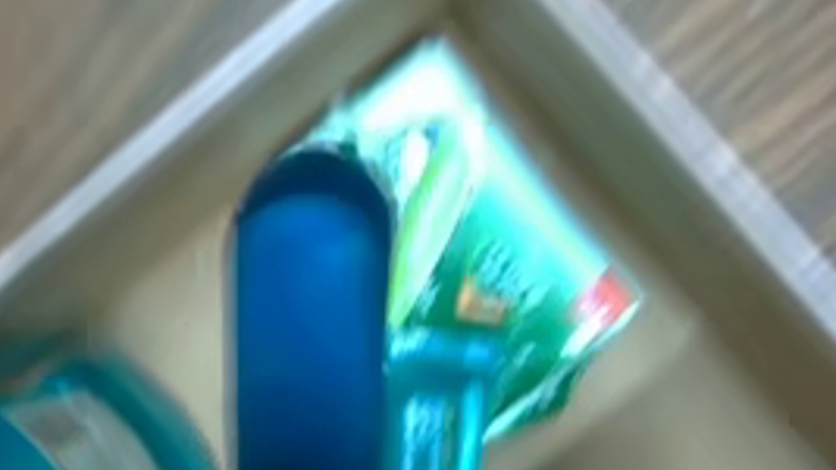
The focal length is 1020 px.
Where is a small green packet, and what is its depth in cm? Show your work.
Pixel: (499, 267)
Opposite edges: (353, 99), (571, 382)
Size in pixels = sqrt((571 - 353)^2 + (382 - 99)^2) = 357 px
Real size: about 9.2 cm
Depth = focal length * real size / size in pixels = 1020 * 9.2 / 357 = 26.3 cm
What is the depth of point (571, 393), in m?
0.284
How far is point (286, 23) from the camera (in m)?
0.194
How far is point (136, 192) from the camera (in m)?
0.211
